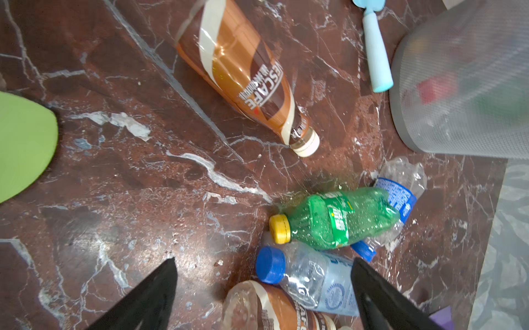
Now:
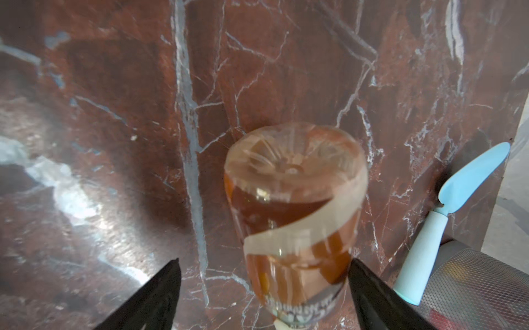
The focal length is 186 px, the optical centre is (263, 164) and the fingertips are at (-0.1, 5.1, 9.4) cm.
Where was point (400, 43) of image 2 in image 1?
out of view
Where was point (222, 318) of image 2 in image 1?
[259, 167]
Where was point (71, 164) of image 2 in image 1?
[124, 110]
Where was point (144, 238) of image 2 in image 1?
[180, 134]
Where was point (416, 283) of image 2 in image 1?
[381, 71]
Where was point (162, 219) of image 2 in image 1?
[181, 119]
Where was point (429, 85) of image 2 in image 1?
out of view
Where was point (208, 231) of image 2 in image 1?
[210, 114]
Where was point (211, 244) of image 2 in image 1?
[217, 122]
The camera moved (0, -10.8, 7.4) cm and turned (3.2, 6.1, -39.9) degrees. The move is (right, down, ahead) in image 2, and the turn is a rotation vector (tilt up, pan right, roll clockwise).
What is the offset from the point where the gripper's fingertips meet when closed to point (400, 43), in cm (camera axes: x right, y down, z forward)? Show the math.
In image 1: out of view, so can't triangulate
Depth ≈ 13.4 cm
Right of the camera ≈ 9.9 cm
Down from the camera ≈ -8.2 cm
From the fingertips = (right, down, depth) - fingertips = (9.9, -8.2, 13.4) - (-0.1, 5.1, 9.4) = (10.0, -13.3, 4.0) cm
If I closed now, would that point be between the fingertips? no
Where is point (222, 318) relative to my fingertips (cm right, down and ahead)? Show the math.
In image 1: (259, 167)
Lens distortion: small
Corrected for the turn = (259, 167) rotated by (-3.2, -6.1, 39.9) degrees = (236, 167)
Disparity in y = 167 - 318 = -151 px
Pixels from centre = 167 - 164 = 3 px
Depth = (focal length × move down - pixels from centre × move ahead) / disparity = (186 × (-10.8) - 3 × 7.4) / (-151) = (-2008.8 - 22.2) / (-151) = -2031 / (-151) = 13.5 cm
Right of the camera ≈ -3.0 cm
Down from the camera ≈ 10.5 cm
From the fingertips = (right, down, depth) - fingertips = (-3.0, 10.5, 13.5) - (-0.1, 5.1, 9.4) = (-2.9, 5.4, 4.1) cm
If I closed now, would that point be between the fingertips? no
